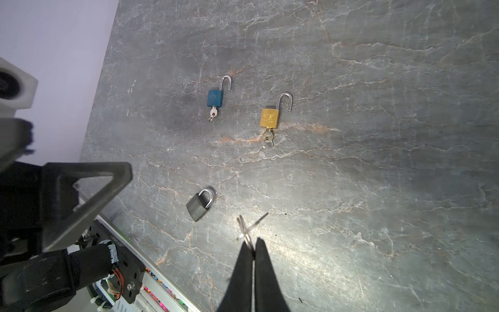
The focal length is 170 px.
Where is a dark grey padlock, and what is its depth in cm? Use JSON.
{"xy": [198, 207], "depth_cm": 27.6}
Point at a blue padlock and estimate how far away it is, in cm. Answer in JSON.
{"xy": [215, 94], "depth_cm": 28.5}
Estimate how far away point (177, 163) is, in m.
0.319
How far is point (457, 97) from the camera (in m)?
0.171
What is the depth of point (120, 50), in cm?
43.5
